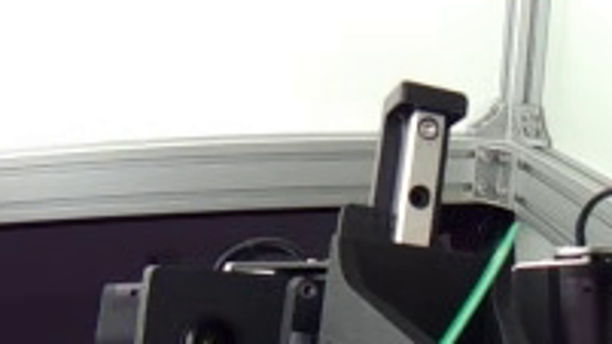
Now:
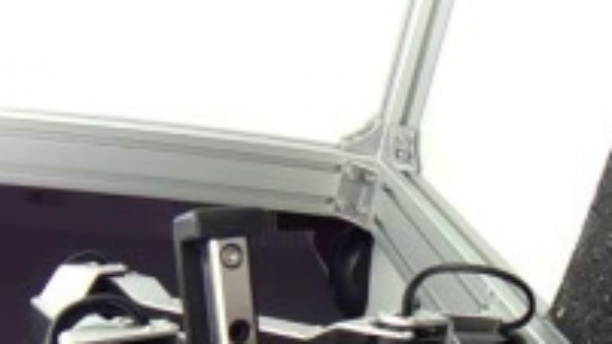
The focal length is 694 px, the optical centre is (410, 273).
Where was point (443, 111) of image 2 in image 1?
[561, 76]
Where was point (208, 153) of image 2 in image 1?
[344, 157]
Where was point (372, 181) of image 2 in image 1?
[507, 160]
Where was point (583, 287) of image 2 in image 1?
out of view
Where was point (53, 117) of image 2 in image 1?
[186, 142]
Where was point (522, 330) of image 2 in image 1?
out of view
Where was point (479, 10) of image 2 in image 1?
out of view
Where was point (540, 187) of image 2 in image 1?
out of view
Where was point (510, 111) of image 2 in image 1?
out of view
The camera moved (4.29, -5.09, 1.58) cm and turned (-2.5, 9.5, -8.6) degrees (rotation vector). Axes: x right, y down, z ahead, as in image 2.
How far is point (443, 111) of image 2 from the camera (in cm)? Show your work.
In image 1: (561, 76)
Lens distortion: too large to triangulate
Depth ~ 72.7 cm
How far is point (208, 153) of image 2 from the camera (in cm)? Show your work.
In image 1: (344, 157)
Lens distortion: too large to triangulate
Depth ~ 71.9 cm
